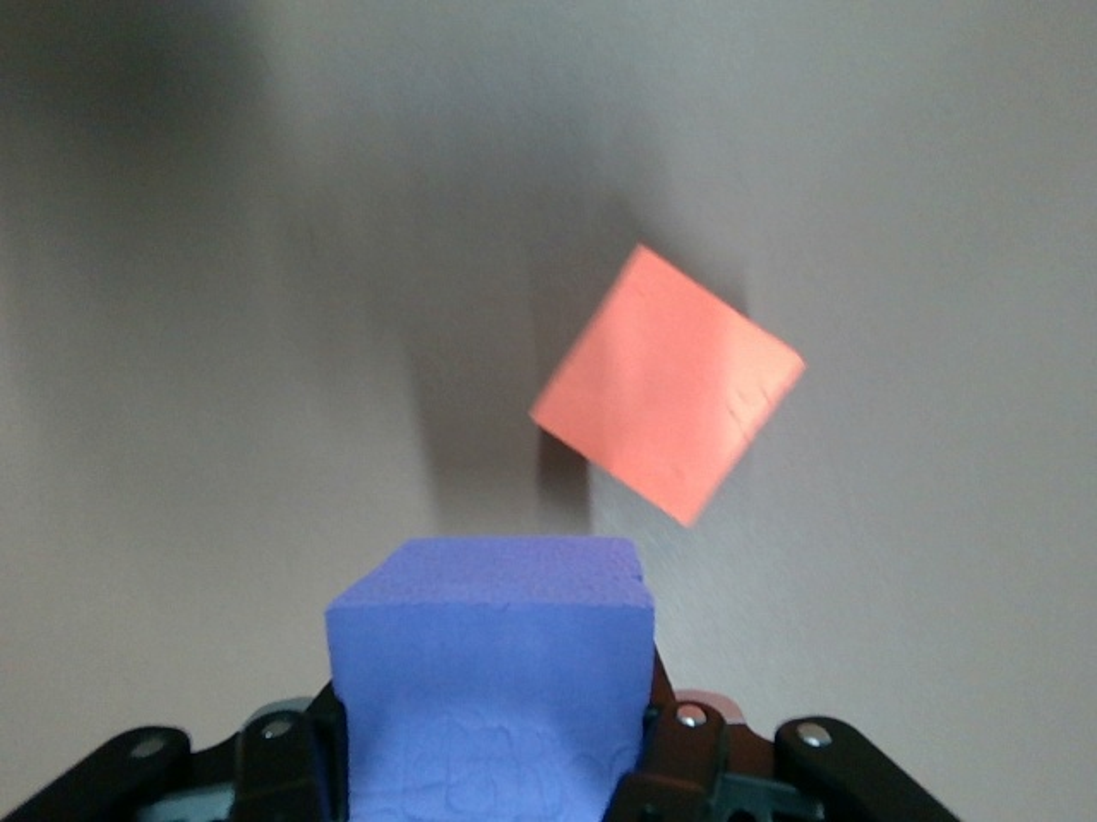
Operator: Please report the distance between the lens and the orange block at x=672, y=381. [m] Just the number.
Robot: 0.199
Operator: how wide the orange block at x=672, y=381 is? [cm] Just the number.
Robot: 6.0
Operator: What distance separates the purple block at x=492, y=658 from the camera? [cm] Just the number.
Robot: 11.6
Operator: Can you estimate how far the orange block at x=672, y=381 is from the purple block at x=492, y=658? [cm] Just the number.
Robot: 10.9
